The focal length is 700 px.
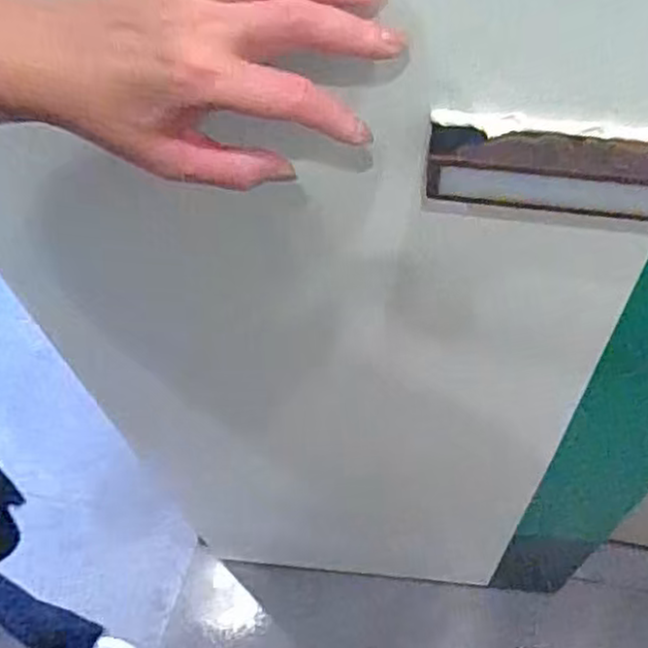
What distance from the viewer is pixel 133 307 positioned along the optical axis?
56.4 centimetres

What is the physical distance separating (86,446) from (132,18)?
1.313m

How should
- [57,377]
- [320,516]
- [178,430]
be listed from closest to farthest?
[178,430] → [320,516] → [57,377]

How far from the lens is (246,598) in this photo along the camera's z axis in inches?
45.88

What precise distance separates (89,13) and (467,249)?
9.79 inches

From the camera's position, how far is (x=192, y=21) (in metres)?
0.310

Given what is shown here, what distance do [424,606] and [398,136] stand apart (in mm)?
926

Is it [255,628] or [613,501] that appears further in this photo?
[255,628]

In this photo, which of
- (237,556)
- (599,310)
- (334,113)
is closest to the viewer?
(334,113)

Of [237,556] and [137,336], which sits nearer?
[137,336]

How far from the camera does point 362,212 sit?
445 mm

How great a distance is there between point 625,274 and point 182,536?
1.074 m

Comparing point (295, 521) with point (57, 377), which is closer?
point (295, 521)

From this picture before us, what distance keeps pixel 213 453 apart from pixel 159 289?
307 millimetres

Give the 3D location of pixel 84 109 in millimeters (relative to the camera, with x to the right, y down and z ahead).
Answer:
(-99, -91, 321)

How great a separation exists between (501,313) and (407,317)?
0.071m

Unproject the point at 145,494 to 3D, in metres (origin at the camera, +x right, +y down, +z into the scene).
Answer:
(-0.322, 0.318, 1.344)

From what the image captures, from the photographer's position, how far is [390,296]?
0.512 m

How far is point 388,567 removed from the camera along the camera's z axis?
108.1 centimetres

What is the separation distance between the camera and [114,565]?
1.339 meters

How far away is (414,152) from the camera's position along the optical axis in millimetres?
399

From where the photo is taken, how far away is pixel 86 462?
4.870ft

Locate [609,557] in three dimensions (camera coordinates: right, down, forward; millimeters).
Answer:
(469, 384, 1077)
